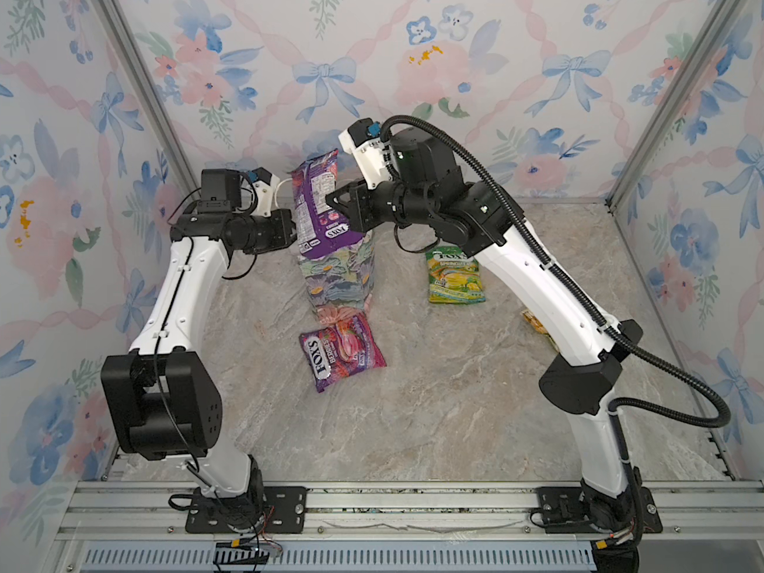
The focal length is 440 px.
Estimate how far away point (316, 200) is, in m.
0.697
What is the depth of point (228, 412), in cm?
86.4
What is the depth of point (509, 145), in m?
1.136
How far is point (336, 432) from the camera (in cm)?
83.9
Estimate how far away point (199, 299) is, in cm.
51.1
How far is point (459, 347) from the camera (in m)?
0.956
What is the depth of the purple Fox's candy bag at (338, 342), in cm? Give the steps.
Edges: (306, 354), (369, 330)
Real size ≈ 14.2 cm
Size in the image = sqrt((369 - 306)^2 + (354 - 330)^2) = 67 px
Depth = focal length * real size / size in the image = 440 * 14.2 / 67 = 93.3 cm
